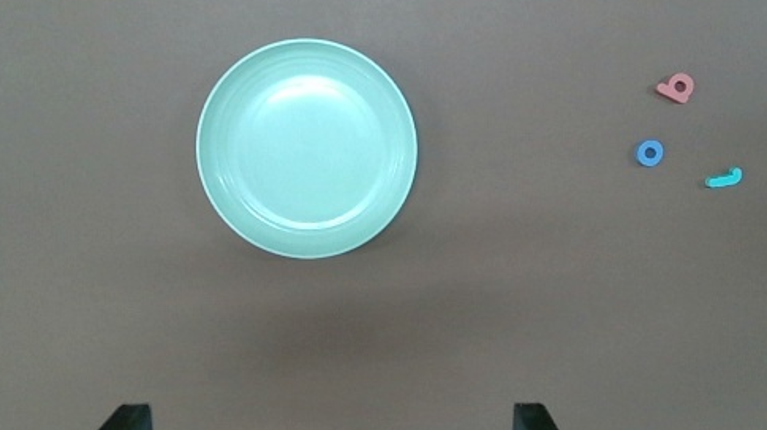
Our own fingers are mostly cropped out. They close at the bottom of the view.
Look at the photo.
quick check: the green plate near [307, 139] left or right of the tool tip
A) left B) right
-> A
In the approach direction, what's the distance between the fingertips and the green plate near [307, 139]?
A) 0.734 m B) 0.410 m
-> B
